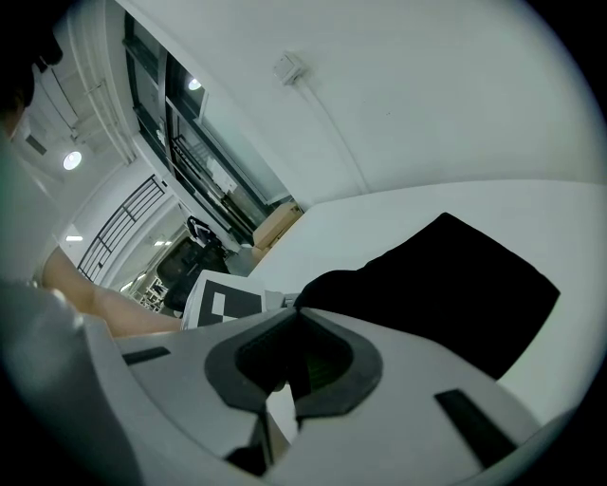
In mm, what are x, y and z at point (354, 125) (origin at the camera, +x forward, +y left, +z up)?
(360, -168, 350)

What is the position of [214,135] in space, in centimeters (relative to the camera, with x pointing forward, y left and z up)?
(119.3, 90.2, 110.1)

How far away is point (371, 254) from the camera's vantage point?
287 mm

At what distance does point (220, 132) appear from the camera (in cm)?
112.3

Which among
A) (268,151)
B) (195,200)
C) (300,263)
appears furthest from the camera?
(195,200)

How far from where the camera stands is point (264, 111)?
18.06 inches

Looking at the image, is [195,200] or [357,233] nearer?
[357,233]

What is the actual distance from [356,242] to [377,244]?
0.056m

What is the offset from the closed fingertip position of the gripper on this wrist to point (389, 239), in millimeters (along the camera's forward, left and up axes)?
(175, -201, 51)

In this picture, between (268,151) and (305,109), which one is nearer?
(305,109)

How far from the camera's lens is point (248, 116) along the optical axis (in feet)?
1.637

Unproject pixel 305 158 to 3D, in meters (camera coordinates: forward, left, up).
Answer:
(0.551, -0.025, 0.333)

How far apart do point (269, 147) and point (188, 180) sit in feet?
9.200

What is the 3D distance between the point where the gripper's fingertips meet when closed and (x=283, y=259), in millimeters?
403

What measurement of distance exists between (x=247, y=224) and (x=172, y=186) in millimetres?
2589

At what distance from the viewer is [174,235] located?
3408mm

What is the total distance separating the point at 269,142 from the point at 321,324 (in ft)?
2.324

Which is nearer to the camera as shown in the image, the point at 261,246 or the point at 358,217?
the point at 358,217

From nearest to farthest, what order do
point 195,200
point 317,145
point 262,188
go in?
point 317,145
point 262,188
point 195,200

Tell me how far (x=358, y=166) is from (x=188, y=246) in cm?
111.0

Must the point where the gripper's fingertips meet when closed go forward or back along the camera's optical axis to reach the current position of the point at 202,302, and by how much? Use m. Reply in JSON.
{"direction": "back", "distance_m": 0.024}

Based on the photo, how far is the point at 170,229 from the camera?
3.330m

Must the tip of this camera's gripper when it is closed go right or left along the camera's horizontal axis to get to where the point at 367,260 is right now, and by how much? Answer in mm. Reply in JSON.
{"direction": "right", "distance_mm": 149}

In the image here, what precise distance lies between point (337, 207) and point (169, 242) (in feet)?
16.012

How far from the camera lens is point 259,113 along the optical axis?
472 mm

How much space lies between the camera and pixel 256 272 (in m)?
0.562

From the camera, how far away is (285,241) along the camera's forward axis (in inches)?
23.65
